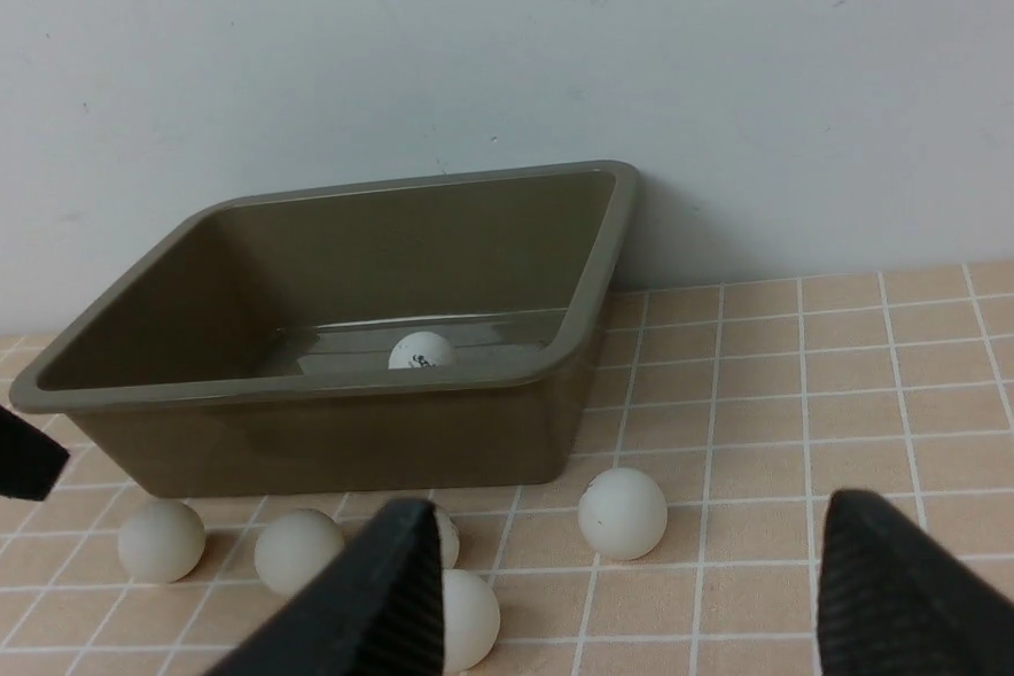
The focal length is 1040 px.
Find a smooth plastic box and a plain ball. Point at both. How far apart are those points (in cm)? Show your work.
Smooth plastic box: at (355, 285), depth ~ 69.1 cm
Plain ball: at (161, 535), depth ~ 50.3 cm
Offset in the image plane ~ 13.3 cm
Depth offset = 69.1 - 50.3 = 18.8 cm
Distance = sqrt(offset in the image plane**2 + depth offset**2) = sqrt(13.3**2 + 18.8**2) = 23.0 cm
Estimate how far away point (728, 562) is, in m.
0.455
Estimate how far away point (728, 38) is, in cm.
58.4
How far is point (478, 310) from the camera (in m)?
0.683
